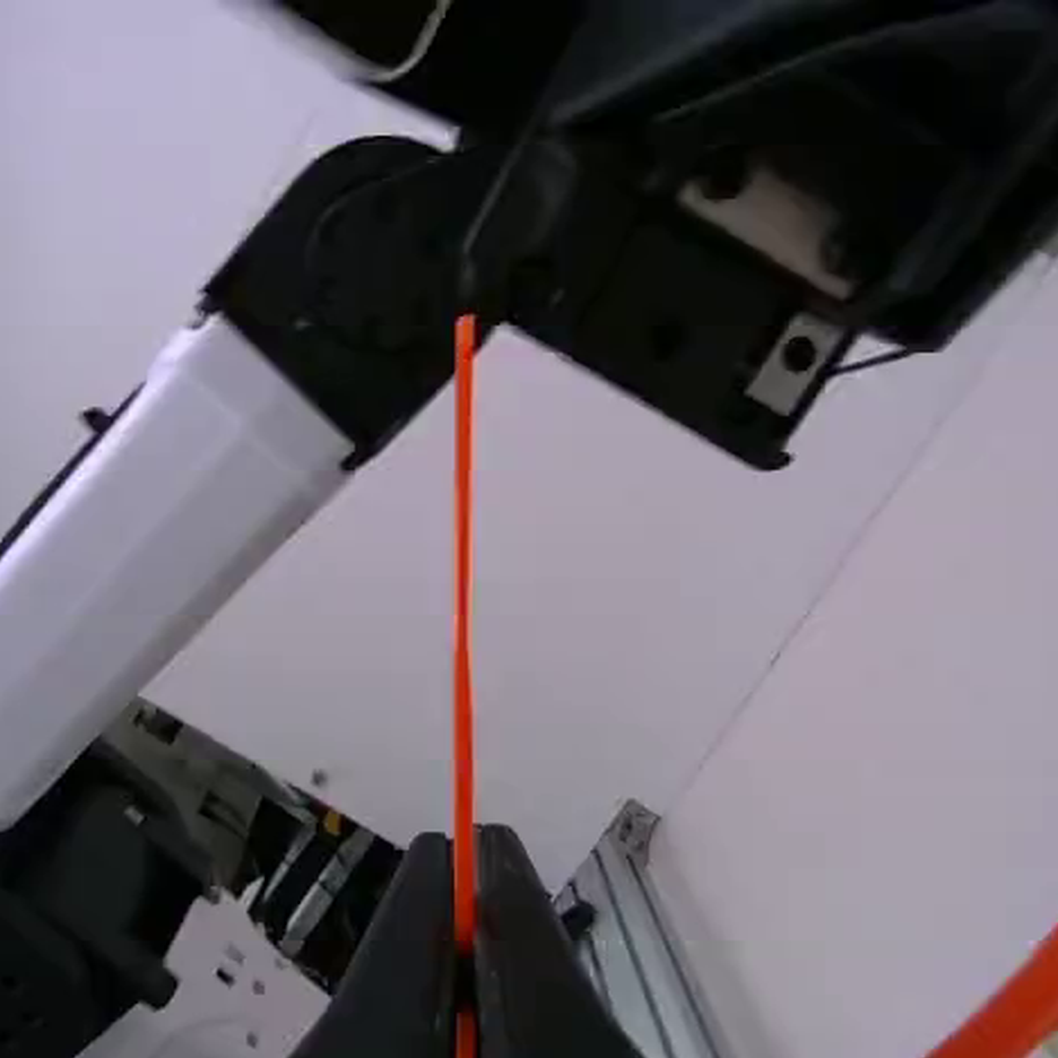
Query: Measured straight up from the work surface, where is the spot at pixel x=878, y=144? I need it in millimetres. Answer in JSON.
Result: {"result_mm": 371}
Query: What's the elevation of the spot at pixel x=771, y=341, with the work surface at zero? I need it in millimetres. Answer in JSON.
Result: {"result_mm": 358}
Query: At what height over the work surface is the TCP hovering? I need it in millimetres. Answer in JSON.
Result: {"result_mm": 369}
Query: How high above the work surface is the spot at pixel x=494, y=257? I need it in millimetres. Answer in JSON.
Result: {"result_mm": 403}
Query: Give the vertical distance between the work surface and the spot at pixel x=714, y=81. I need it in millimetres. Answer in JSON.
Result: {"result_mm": 393}
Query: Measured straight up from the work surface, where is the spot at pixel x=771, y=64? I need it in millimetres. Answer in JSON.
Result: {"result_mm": 390}
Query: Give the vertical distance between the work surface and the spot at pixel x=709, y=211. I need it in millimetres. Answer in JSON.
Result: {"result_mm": 382}
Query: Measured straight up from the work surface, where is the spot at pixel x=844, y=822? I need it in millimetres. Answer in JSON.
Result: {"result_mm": 0}
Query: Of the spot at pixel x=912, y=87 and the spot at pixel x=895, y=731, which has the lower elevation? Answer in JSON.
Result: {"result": "spot at pixel x=895, y=731"}
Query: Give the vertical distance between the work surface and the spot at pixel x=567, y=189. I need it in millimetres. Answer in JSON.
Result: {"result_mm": 400}
